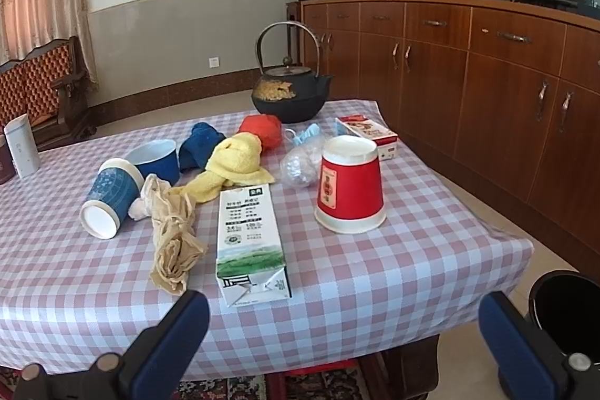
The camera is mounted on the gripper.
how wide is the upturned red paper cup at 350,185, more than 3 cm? Yes
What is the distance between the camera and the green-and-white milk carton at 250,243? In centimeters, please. 24.8 cm
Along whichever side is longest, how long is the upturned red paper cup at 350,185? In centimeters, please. 9.7 cm
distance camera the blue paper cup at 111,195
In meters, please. 0.298 m
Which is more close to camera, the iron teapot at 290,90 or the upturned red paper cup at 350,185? The upturned red paper cup
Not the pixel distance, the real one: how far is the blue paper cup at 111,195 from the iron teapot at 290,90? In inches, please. 13.7 in
